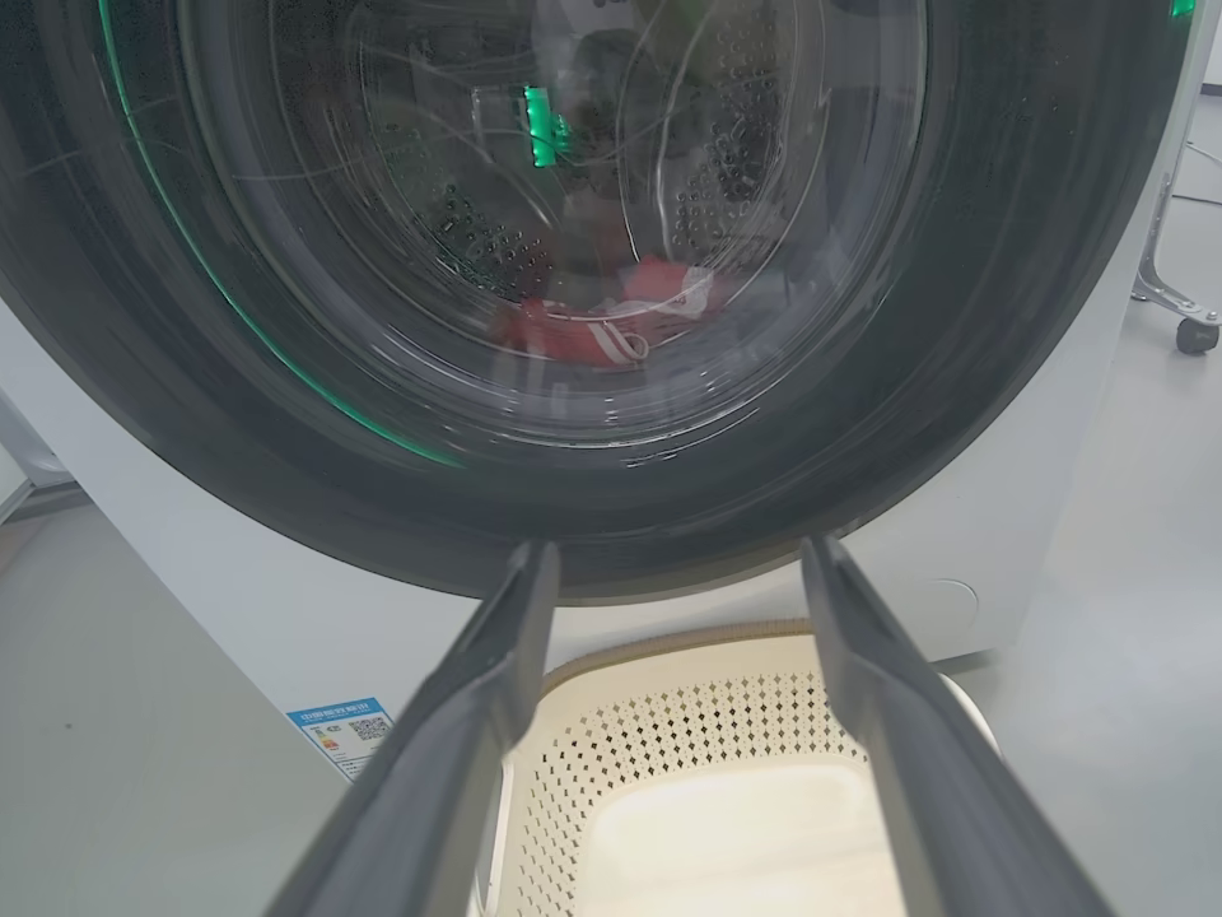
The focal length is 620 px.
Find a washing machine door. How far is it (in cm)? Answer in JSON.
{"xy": [1001, 383], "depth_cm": 31.5}
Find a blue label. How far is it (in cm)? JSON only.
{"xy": [345, 731], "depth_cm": 45.9}
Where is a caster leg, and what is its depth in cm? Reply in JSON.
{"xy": [1192, 334], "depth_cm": 91.1}
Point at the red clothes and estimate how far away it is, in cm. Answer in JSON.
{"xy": [606, 324], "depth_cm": 35.9}
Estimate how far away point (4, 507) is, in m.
0.65
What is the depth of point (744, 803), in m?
0.46
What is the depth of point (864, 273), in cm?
32.5
